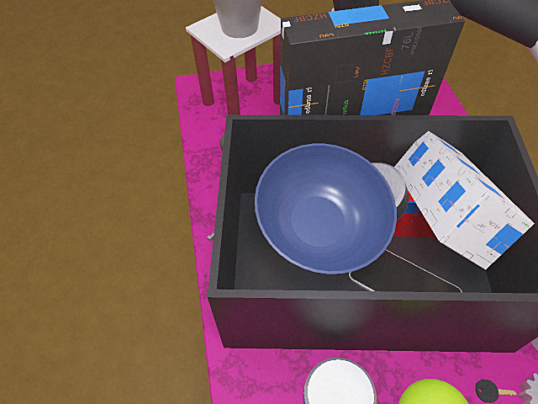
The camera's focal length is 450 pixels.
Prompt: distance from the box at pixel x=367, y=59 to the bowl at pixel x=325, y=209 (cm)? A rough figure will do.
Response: 19 cm

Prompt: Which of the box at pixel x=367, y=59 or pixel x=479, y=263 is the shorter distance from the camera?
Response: Pixel x=479, y=263 is the nearer one.

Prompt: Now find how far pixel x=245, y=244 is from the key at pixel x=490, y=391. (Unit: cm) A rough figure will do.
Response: The distance is about 37 cm.

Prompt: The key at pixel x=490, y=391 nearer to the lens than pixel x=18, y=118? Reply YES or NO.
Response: YES

